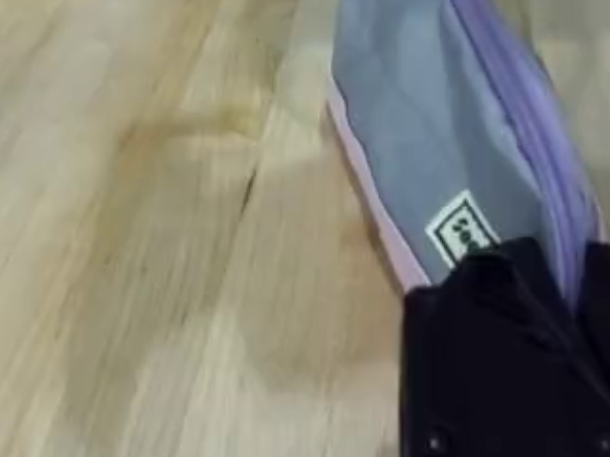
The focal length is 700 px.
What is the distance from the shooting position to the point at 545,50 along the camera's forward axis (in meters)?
0.37

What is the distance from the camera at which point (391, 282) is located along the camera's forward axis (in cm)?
28.4

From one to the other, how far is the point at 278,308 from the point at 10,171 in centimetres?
15.0

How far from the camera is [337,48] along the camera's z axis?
26.4 centimetres

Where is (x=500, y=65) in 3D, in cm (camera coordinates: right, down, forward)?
(5.6, -4.7, 19.3)

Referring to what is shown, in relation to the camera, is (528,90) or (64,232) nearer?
(528,90)

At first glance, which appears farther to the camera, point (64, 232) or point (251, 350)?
point (64, 232)

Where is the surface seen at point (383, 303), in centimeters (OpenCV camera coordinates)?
(3.2, 3.0, 27.7)

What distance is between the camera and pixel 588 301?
16.8 centimetres

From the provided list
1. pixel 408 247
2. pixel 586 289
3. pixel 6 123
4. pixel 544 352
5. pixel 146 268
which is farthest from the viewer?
pixel 6 123

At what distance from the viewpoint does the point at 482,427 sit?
12.8 cm

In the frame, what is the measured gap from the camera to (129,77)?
14.89 inches

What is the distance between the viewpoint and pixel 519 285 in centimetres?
16.6

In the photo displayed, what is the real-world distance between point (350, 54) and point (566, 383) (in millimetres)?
150

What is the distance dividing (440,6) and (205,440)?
165 millimetres

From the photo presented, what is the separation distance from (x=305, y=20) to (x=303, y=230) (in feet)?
0.51

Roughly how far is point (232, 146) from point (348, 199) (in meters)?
0.07

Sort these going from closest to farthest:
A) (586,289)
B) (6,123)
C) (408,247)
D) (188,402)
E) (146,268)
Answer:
(586,289)
(408,247)
(188,402)
(146,268)
(6,123)

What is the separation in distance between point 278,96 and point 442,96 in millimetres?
166

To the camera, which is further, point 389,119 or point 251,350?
point 251,350

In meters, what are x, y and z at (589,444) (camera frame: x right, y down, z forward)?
(0.052, 0.039, 0.123)

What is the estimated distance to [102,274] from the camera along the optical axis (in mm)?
298

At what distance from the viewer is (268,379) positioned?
0.858 ft
